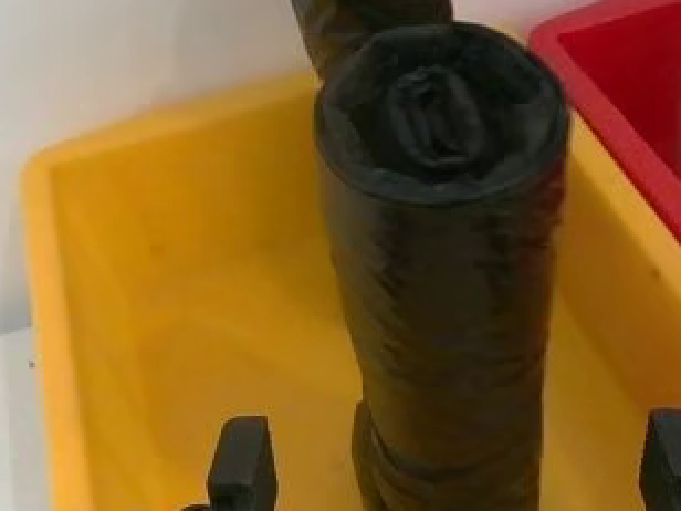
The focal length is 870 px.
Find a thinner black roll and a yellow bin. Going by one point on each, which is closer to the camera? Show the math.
Thinner black roll: at (441, 124), depth ~ 14.3 cm
Yellow bin: at (180, 273), depth ~ 34.6 cm
Depths: 14.3 < 34.6
Answer: thinner black roll
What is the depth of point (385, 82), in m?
0.147
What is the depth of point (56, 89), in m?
0.292
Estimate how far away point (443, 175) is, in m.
0.136
